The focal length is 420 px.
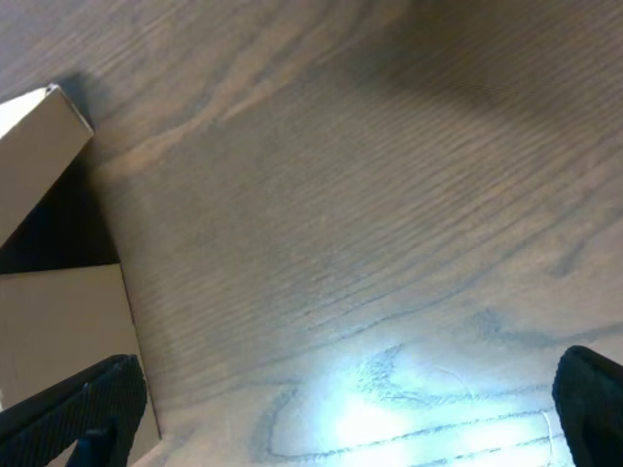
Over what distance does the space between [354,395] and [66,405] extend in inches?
8.50

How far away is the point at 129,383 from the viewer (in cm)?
9.4

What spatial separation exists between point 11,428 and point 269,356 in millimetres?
225

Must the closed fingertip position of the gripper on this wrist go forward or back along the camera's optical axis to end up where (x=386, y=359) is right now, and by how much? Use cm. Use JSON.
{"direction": "forward", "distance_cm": 16.4}

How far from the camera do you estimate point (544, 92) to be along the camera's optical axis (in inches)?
8.82

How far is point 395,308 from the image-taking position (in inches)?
10.05

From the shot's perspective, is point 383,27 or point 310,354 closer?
point 383,27

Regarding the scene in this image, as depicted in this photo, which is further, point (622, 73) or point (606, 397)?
point (622, 73)

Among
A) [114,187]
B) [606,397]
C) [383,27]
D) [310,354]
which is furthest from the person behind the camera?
[114,187]

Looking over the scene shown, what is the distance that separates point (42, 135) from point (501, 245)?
0.29 m

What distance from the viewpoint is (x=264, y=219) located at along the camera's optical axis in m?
0.28

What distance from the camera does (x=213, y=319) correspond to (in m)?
0.29

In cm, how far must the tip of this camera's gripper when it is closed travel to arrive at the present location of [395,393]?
18.1

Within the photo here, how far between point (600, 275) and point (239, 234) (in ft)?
0.72

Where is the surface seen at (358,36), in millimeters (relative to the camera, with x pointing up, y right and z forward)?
(121, 29, 256)

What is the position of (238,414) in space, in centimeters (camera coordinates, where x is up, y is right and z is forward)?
(-12.4, -4.9, 29.2)

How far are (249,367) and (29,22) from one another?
308 mm

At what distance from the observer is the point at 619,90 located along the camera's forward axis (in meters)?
0.21

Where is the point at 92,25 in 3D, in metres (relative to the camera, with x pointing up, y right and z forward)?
(0.152, -0.158, 0.317)

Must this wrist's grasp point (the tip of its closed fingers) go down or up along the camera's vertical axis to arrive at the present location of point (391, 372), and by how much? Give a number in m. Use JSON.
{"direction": "down", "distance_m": 0.052}

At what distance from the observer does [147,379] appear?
1.030 feet

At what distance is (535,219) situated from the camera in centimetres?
22.8

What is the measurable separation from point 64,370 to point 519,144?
29.1cm

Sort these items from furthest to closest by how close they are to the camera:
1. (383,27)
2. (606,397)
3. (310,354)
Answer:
(310,354) → (383,27) → (606,397)

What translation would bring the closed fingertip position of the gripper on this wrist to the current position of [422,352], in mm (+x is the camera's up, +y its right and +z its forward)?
(-38, 60, 156)

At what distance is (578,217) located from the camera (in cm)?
22.1

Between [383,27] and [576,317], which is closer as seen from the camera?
[576,317]
